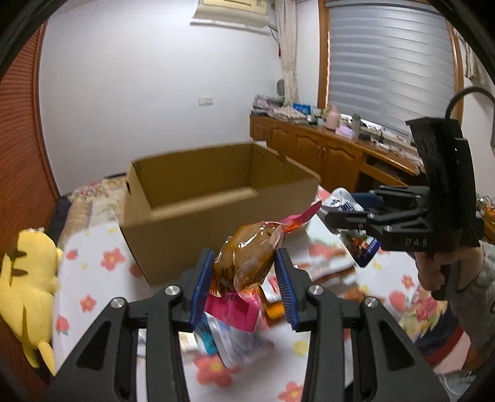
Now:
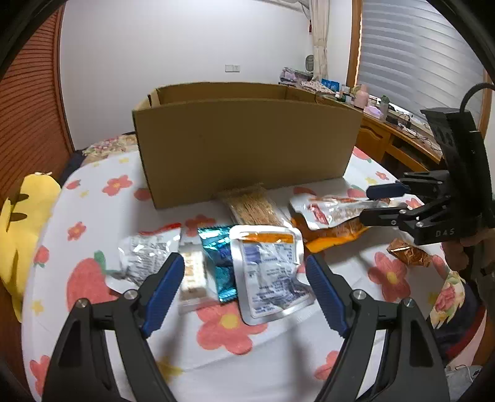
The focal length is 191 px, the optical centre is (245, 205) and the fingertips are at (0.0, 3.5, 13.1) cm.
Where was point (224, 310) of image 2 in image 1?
[211, 360]
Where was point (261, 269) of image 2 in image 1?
[232, 334]
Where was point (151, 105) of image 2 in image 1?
[133, 203]
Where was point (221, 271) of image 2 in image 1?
[206, 337]
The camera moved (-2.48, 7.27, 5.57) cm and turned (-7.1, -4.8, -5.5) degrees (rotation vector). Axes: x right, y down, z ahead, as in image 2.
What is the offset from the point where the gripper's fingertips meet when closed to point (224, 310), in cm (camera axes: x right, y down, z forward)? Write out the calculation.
Match in image 1: (211, 360)
Lens distortion: too large to triangulate
Estimated depth: about 13.4 cm
Right of the camera: about -1.7 cm
Down from the camera: about 8.3 cm
From the fingertips = (right, down, depth) - fingertips = (-1.7, 8.3, 13.4) - (0.0, 3.5, 13.1) = (-1.7, 4.8, 0.3) cm
Between the fingers? no
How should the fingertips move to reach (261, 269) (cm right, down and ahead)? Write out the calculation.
Match in image 1: (232, 334)
Lens distortion: too large to triangulate
Estimated depth: about 14.4 cm
Right of the camera: about 1.2 cm
Down from the camera: about 5.0 cm
From the fingertips = (right, down, depth) - fingertips = (1.2, 5.0, 14.4) - (0.0, 3.5, 13.1) = (1.2, 1.5, 1.3) cm
Between the fingers? no
